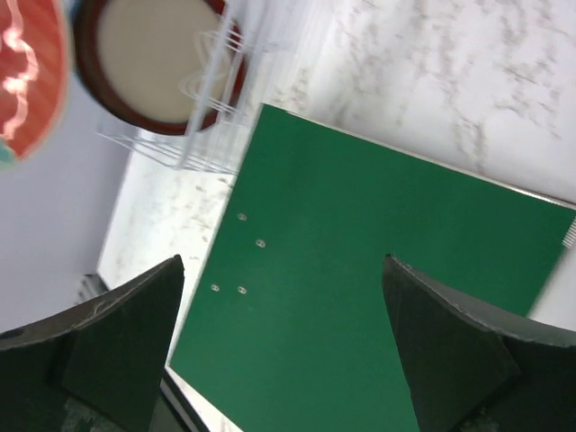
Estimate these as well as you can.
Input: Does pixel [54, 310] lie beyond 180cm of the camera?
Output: no
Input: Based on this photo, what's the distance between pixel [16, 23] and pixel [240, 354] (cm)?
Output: 32.5cm
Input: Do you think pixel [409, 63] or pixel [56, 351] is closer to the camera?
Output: pixel [56, 351]
